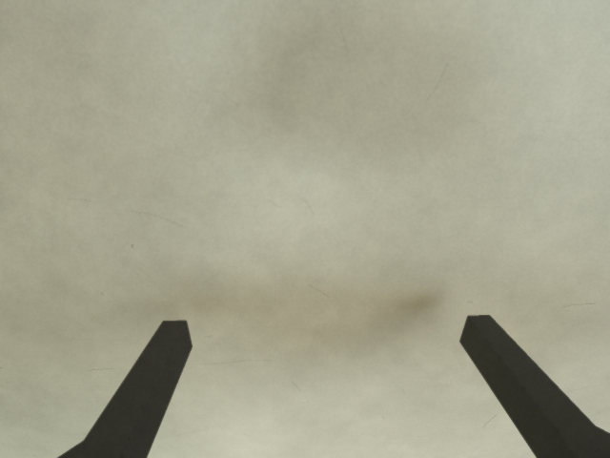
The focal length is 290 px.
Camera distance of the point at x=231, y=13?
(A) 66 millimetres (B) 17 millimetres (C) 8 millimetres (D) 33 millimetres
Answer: (A)
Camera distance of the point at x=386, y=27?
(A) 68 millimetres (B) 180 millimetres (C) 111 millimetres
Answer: (A)
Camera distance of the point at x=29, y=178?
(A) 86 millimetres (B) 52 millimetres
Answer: (A)
